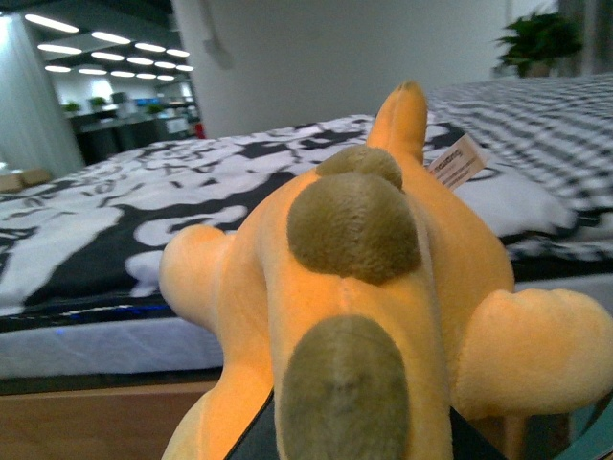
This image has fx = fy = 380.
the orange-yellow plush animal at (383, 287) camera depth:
6.7 centimetres.
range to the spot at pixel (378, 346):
5.8 centimetres.
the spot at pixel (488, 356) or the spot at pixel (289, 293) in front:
The spot at pixel (289, 293).
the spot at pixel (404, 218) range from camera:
6.9 centimetres.
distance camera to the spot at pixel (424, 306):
6.9 centimetres.
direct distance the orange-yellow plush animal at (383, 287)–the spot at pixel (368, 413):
2.2 centimetres.
